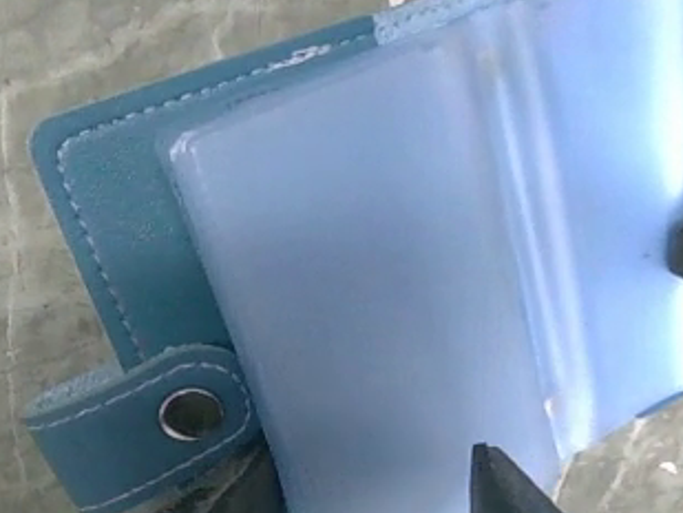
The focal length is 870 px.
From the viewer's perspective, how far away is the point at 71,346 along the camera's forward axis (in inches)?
5.80

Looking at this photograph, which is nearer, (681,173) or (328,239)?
(328,239)

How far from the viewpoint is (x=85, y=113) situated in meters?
0.14

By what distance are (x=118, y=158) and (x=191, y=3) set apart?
2.7 centimetres

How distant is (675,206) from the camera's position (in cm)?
17.9

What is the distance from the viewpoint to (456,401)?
0.517ft

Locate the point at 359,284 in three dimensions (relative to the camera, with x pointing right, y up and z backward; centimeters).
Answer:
(0.3, -0.5, -14.3)

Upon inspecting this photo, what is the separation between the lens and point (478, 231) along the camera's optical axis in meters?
0.16

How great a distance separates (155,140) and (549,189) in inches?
3.07

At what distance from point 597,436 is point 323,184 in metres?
0.10

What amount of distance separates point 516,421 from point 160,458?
7.2 cm

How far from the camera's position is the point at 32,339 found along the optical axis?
5.70 inches

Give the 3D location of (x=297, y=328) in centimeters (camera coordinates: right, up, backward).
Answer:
(-0.7, -1.1, -13.6)

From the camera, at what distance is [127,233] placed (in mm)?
139

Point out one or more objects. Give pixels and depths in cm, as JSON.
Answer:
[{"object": "card holder", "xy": [113, 246], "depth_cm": 14.1}]

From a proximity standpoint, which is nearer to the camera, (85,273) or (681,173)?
(85,273)

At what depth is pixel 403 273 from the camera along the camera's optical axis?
0.485 ft

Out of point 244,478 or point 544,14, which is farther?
point 544,14
